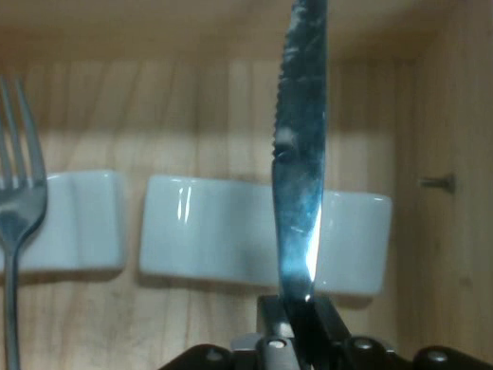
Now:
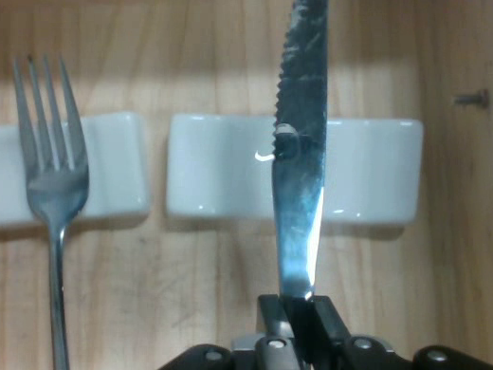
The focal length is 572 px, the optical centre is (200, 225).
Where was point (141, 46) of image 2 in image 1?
[127, 105]
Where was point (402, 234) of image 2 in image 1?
[370, 305]
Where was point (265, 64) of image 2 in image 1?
[247, 129]
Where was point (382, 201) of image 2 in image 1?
[351, 272]
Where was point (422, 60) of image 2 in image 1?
[399, 134]
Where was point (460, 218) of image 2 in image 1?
[427, 293]
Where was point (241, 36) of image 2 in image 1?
[224, 101]
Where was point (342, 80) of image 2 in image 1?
hidden
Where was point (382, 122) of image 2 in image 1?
[355, 195]
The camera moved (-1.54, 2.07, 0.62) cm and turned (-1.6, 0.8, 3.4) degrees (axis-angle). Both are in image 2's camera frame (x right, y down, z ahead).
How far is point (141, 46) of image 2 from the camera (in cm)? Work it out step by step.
In image 1: (127, 105)
Lens distortion: small
Corrected for the turn = (127, 105) rotated by (1.6, -0.8, -3.4) degrees = (111, 93)
Parallax in y = 93 - 46 = 47 px
Pixels from centre = 93 - 225 = -132 px
Depth = (focal length * move down - pixels from centre * move ahead) / parallax = (572 * 2.07 - (-132) * 0.62) / 47 = (1184.04 - (-81.84)) / 47 = 1265.88 / 47 = 26.9 cm
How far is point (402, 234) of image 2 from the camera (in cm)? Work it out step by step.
In image 1: (370, 305)
Lens distortion: small
Corrected for the turn = (370, 305) rotated by (1.6, -0.8, -3.4) degrees = (365, 279)
Parallax in y = 279 - 234 = 45 px
Pixels from centre = 279 - 225 = 54 px
Depth = (focal length * move down - pixels from centre * move ahead) / parallax = (572 * 2.07 - 54 * 0.62) / 45 = (1184.04 - 33.48) / 45 = 1150.56 / 45 = 25.6 cm
